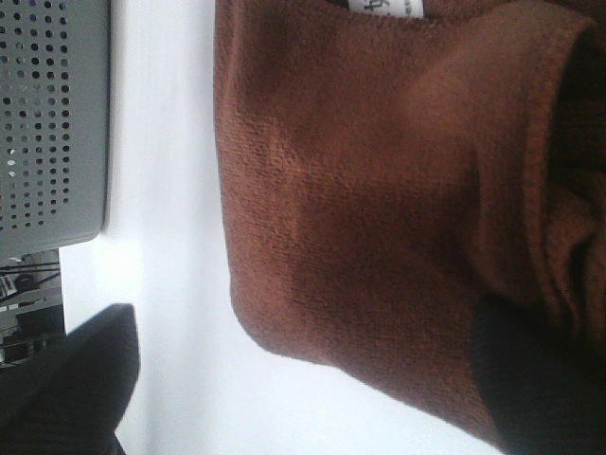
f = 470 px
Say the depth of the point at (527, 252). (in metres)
around 0.108 metres
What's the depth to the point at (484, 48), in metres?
around 0.117 metres
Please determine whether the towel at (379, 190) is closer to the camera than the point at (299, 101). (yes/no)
yes
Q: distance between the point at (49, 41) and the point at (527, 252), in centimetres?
around 34.7 centimetres
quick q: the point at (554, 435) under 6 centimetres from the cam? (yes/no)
no
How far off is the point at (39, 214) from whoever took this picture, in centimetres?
around 39.2 centimetres
